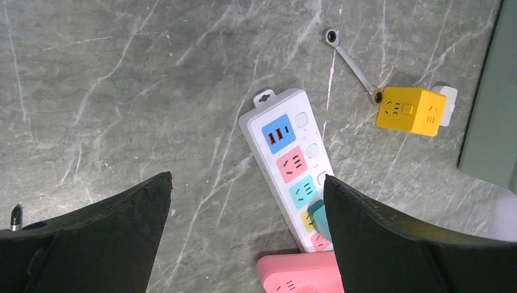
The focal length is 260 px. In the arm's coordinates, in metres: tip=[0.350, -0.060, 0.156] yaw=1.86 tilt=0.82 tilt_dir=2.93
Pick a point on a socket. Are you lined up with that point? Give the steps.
Socket: at (292, 163)
Going straight down, the gripper lands at: (189, 141)
Error right in the image ≈ 0.109 m
Error up in the image ≈ -0.029 m
Image right, in the arm's axes = (cos(yaw), sin(yaw)) = (cos(1.86), sin(1.86)) = (-0.285, 0.958)
Image up, in the arm's axes = (-sin(yaw), cos(yaw)) = (-0.958, -0.285)
Move = error right × image right + error up × image up = 0.109 × (-0.285, 0.958) + (-0.029) × (-0.958, -0.285) = (-0.003, 0.113) m
Target = tip + move = (0.350, -0.060) + (-0.003, 0.113) = (0.347, 0.053) m
Distance to move = √((-0.003)² + 0.113²) = 0.113 m
Lined up (within 0.02 m)? 0.113 ≥ 0.02, so no
